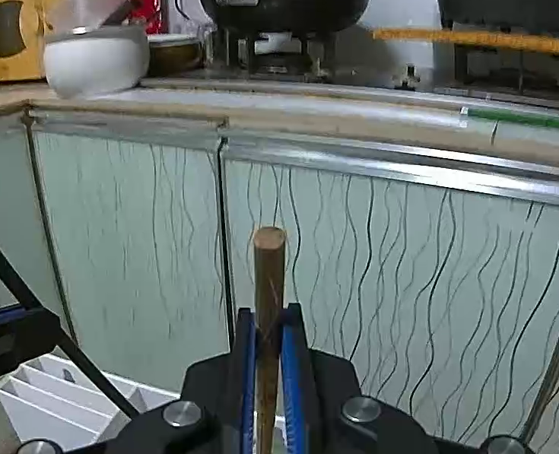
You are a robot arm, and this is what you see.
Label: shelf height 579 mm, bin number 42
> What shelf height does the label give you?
579 mm
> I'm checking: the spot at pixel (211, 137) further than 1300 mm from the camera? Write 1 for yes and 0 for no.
0
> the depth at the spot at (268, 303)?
110 mm
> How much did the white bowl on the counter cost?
Can't tell from the photo.
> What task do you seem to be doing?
I seem to be holding a wooden stick upright in a kitchen, perhaps to put it away or move it.
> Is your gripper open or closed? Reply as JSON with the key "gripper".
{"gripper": "closed"}
